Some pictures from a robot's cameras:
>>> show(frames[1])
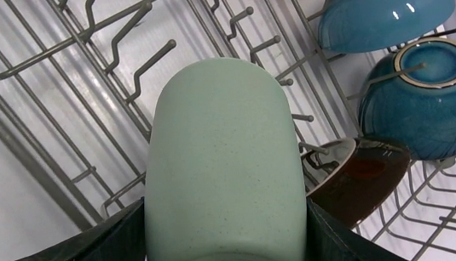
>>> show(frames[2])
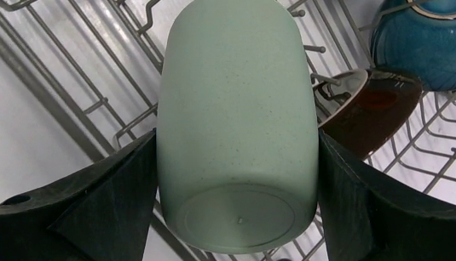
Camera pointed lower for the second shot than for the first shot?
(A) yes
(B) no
A
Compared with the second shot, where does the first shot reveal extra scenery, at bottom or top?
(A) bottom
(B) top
B
